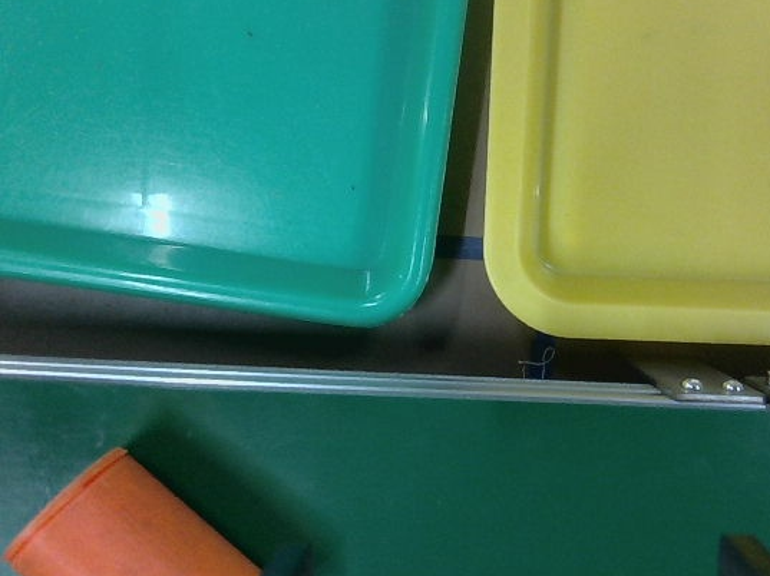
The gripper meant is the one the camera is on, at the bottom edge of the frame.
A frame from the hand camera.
jaws-to-green tray at (224, 138) translation: left by 11cm; up by 12cm; forward by 13cm
the plain orange cylinder at (116, 549) lateral displacement from the jaws: left by 12cm
camera range to the plain orange cylinder at (116, 549): 21cm
